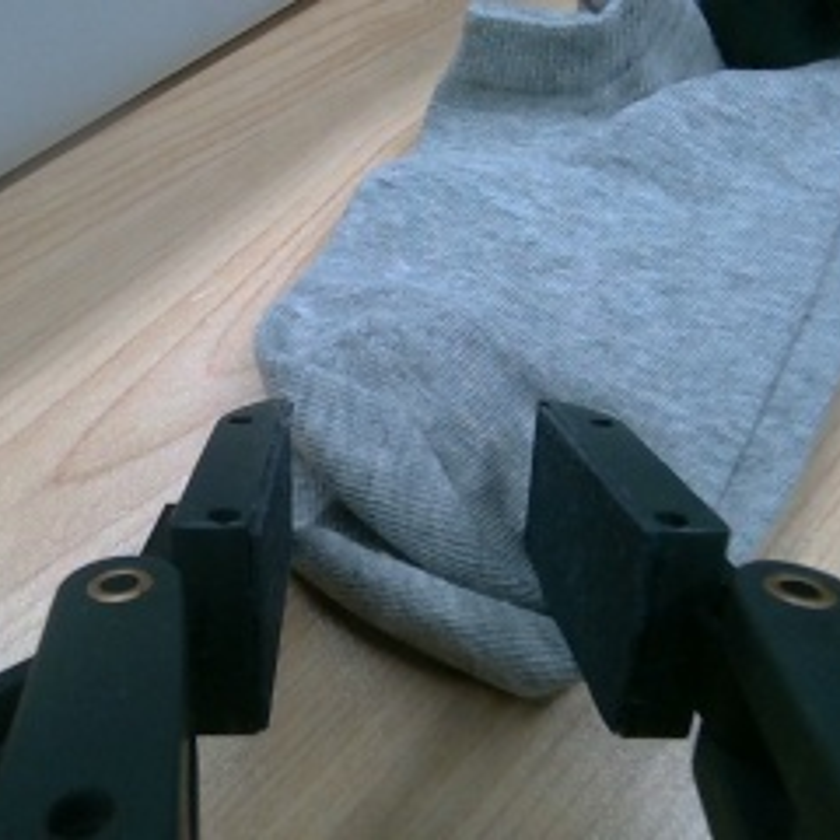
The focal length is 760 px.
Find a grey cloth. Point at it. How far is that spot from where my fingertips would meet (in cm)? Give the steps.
Where the fingertips would meet: at (404, 471), depth ≈ 11.4 cm
Grey cloth: at (610, 253), depth ≈ 12.2 cm
Ahead = object depth − fingertip depth = 12.2 − 11.4 = 0.8 cm
Right of the fingertips ≈ 3.4 cm
Down from the fingertips ≈ -3.4 cm
Straight-line distance = √(ahead² + right² + down²) = √(0.8² + 3.4² + (-3.4)²) = 4.9 cm
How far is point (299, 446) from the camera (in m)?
0.102
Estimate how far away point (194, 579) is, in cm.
6.8
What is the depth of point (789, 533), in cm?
10.6
